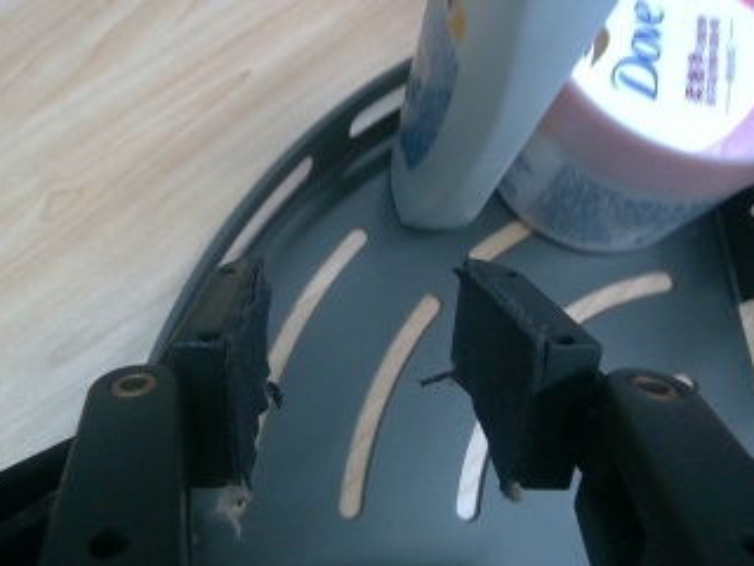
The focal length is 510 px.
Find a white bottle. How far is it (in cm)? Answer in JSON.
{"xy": [500, 48], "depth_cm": 11.6}
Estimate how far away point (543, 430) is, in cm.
7.5
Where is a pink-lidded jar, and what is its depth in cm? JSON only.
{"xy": [682, 114], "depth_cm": 14.5}
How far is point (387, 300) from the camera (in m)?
0.202
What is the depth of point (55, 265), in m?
0.209
